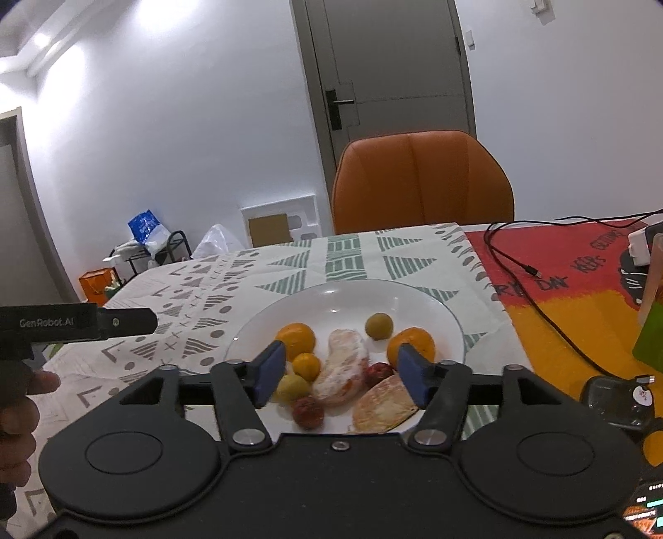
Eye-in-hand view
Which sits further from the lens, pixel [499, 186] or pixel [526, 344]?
pixel [499, 186]
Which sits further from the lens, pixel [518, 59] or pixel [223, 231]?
pixel [223, 231]
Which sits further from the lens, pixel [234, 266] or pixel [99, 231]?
pixel [99, 231]
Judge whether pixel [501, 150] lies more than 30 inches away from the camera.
yes
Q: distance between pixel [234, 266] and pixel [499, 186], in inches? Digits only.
25.8
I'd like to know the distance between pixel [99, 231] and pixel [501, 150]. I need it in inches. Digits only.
110.1
